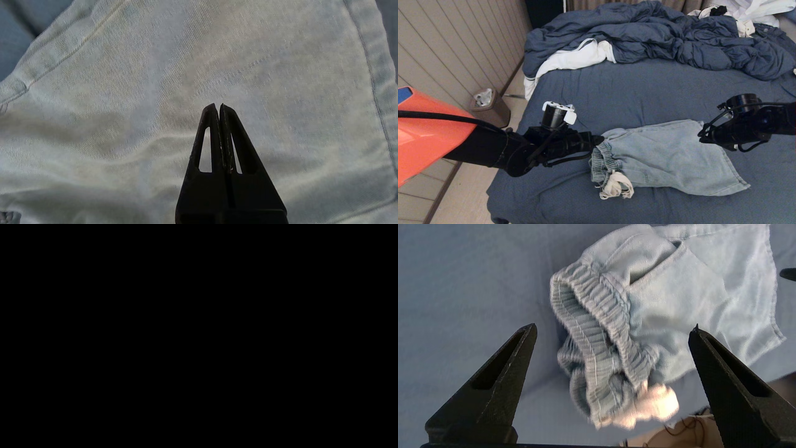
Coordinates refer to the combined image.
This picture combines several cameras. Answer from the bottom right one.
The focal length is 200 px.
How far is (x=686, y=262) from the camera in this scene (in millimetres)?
278

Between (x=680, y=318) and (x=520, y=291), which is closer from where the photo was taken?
(x=520, y=291)

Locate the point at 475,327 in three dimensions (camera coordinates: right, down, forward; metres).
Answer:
(-0.116, -0.011, 0.190)

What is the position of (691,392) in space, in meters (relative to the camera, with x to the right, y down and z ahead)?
(0.182, 0.104, 0.386)

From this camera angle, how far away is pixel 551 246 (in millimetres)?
228

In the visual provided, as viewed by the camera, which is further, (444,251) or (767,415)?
(444,251)

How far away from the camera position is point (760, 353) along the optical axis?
44.9 centimetres

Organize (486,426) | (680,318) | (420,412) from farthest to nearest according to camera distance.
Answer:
(680,318) → (420,412) → (486,426)

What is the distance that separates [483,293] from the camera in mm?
194

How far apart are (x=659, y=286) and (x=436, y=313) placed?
9.16 inches

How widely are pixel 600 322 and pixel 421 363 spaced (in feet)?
0.524

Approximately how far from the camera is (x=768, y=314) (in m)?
0.440

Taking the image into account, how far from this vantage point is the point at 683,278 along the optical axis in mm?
278

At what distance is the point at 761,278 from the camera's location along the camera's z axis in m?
0.402

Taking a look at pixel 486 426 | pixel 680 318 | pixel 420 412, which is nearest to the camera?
pixel 486 426

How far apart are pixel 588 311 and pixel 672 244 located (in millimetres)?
164

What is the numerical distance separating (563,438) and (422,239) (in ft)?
0.798

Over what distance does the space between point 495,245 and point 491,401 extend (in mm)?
183

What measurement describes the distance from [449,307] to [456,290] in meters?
0.016

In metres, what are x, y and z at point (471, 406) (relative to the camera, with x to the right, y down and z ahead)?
(-0.042, 0.022, 0.066)

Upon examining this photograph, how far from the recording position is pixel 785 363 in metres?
0.589

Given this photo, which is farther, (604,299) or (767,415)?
(604,299)

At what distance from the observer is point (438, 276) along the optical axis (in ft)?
0.568
